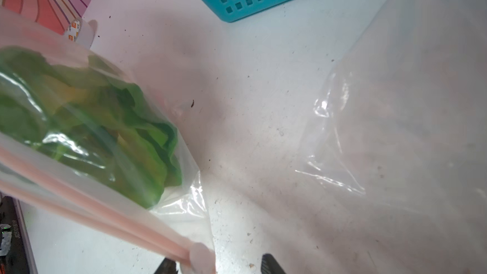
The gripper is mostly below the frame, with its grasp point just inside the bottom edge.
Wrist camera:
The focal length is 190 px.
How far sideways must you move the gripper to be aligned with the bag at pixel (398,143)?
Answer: 4.5 inches right.
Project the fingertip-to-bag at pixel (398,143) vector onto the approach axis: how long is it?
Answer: Approx. 1.9 inches.
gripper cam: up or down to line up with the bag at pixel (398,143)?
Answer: Up.
